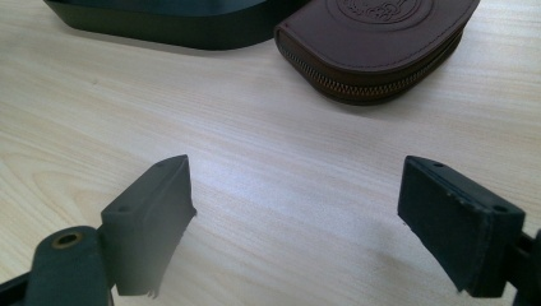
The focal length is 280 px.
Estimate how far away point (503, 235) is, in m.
0.061
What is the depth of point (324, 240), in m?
0.129
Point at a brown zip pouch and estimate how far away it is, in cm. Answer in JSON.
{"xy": [363, 47], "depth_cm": 14.6}
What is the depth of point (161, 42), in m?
0.227
